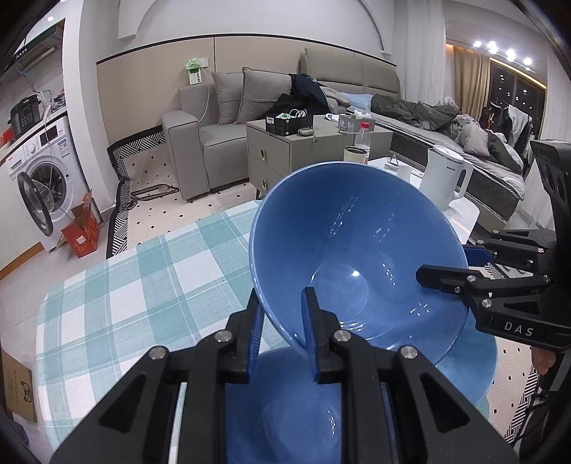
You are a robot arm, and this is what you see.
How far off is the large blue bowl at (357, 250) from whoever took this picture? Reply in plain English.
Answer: The depth of the large blue bowl at (357, 250) is 0.201 m.
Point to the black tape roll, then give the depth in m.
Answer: I can't find the black tape roll in this picture.
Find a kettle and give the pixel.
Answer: (446, 176)
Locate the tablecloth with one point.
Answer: (125, 286)
